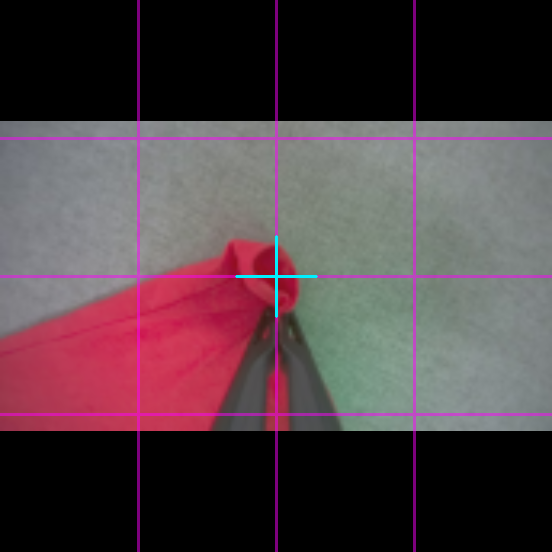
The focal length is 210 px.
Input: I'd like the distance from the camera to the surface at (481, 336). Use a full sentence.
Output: From the lens, the surface at (481, 336) is about 11.9 cm away.
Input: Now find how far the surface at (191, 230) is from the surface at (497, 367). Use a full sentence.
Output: The actual distance between the surface at (497, 367) and the surface at (191, 230) is close to 19.4 cm.
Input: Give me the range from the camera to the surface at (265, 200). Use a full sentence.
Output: Relative to the camera, the surface at (265, 200) sits at a depth of 10.4 cm.
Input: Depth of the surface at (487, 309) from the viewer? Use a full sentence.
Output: From where the picture was taken, the surface at (487, 309) is about 11.8 cm away.
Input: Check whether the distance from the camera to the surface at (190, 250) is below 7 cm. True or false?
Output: False.
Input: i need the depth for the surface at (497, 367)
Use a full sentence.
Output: From where the picture was taken, the surface at (497, 367) is about 12.3 cm away.
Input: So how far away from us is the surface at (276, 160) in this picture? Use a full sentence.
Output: In camera coordinates, the surface at (276, 160) has a depth of 10.2 cm.
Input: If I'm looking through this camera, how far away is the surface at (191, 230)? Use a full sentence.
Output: The distance between the lens and the surface at (191, 230) is 10.4 cm.
